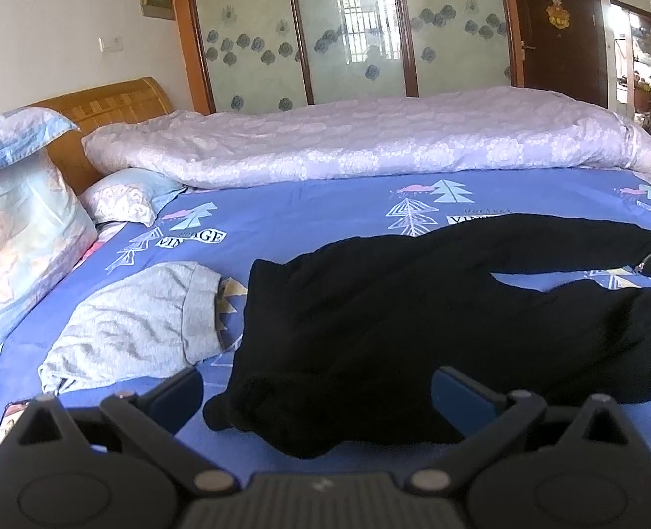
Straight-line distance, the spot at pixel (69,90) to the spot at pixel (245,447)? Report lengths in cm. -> About 162.8 cm, straight-line.
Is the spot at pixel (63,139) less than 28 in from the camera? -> nope
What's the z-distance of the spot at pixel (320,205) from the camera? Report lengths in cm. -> Depth: 78.3 cm.
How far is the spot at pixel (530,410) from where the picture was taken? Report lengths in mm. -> Estimated at 79 mm.
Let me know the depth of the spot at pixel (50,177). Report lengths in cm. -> The spot at pixel (50,177) sits about 67.3 cm away.
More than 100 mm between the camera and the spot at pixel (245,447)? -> yep
